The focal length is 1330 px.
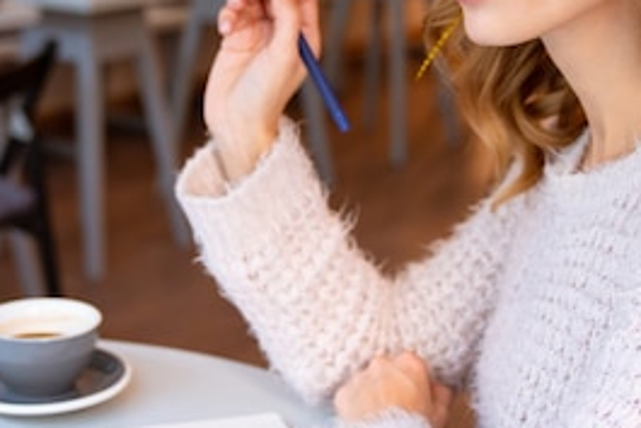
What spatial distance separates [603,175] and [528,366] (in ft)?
0.53

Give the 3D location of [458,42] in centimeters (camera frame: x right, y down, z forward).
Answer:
(13, -16, 124)

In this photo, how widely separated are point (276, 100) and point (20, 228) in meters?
1.53

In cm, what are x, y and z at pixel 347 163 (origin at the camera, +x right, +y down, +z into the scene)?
(9, -18, 464)

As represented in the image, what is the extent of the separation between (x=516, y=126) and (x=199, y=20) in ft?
10.1

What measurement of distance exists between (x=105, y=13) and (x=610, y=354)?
2.73 meters

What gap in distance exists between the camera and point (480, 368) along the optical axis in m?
1.14

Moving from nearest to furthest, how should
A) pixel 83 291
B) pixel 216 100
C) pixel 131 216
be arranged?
1. pixel 216 100
2. pixel 83 291
3. pixel 131 216

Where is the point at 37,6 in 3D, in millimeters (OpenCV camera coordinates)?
(-736, -542, 3428)

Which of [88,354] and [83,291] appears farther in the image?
[83,291]

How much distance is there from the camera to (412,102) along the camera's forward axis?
18.5ft

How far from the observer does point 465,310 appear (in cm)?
122

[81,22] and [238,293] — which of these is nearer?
[238,293]

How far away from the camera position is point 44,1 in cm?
339

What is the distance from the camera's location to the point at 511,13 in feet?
3.19

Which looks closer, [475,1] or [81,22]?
[475,1]

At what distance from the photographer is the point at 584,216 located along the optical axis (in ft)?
3.44

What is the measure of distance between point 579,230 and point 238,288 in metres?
0.30

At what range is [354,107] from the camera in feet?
18.6

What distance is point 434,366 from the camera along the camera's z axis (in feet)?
4.01

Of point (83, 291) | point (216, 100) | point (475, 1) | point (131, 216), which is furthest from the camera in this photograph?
point (131, 216)

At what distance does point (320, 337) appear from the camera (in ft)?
3.80

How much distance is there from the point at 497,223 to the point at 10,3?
7.68ft
